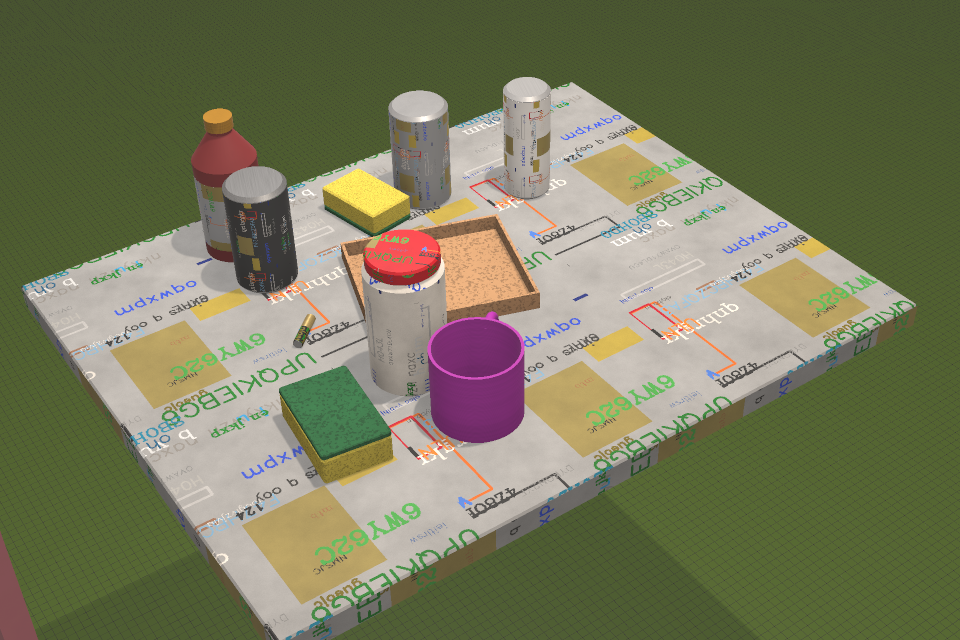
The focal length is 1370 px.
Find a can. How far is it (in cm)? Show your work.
Pixel: (526, 137)
Edge pixels: (527, 77), (527, 198)
Apparent size = 198 - 77 = 121 px
Real size ≈ 13.9 cm
Distance = focal length * real size / apparent size = 1370 * 13.9 / 121 = 157.4 cm
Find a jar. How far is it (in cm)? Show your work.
Pixel: (402, 308)
Edge pixels: (401, 229), (409, 395)
Apparent size = sqrt((409 - 401)^2 + (395 - 229)^2) = 166 px
Real size ≈ 16.0 cm
Distance = focal length * real size / apparent size = 1370 * 16.0 / 166 = 132.0 cm
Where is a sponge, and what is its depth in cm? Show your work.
Pixel: (366, 203)
Edge pixels: (330, 183), (401, 222)
Apparent size = sqrt((401 - 330)^2 + (222 - 183)^2) = 81 px
Real size ≈ 9.5 cm
Distance = focal length * real size / apparent size = 1370 * 9.5 / 81 = 160.7 cm
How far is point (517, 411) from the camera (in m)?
1.275
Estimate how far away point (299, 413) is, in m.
1.256
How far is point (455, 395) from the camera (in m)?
1.242
